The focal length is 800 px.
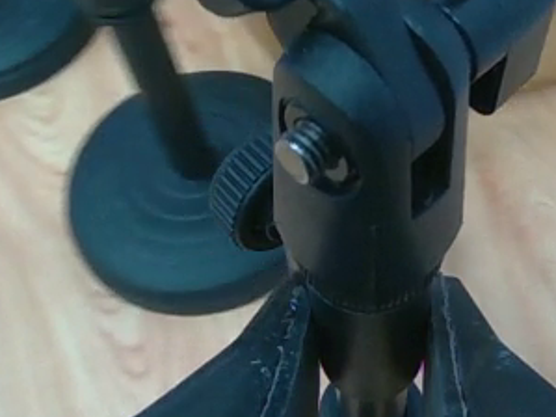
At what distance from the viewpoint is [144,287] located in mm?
302

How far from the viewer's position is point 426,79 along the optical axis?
9.4cm

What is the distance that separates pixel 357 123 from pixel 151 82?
18.9 cm

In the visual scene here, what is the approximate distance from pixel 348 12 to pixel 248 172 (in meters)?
0.044

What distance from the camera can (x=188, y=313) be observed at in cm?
30.4

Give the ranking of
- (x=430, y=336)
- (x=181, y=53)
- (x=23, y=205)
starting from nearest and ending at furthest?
(x=430, y=336), (x=23, y=205), (x=181, y=53)

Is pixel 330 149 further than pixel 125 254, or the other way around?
pixel 125 254

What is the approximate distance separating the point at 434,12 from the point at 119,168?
24.4cm

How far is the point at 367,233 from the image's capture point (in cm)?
10.3

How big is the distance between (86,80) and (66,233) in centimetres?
8.1

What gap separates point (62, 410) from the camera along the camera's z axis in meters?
0.295

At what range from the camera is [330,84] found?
89mm

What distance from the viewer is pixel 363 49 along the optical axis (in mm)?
90

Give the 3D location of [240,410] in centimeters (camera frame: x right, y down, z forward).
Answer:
(-0.4, 2.1, 8.6)

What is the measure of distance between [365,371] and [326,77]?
2.38 inches

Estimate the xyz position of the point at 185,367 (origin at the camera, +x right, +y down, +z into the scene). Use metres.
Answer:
(-0.033, 0.058, 0.296)

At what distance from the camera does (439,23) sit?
0.096 meters

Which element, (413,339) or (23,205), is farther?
(23,205)

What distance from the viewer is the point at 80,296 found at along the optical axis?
31.7 cm

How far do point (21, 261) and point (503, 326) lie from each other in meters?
0.190

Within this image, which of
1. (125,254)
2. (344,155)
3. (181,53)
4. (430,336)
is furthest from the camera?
(181,53)

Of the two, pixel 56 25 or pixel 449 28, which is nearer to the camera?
pixel 449 28

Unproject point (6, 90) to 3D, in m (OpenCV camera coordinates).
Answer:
(-0.121, -0.053, 0.375)
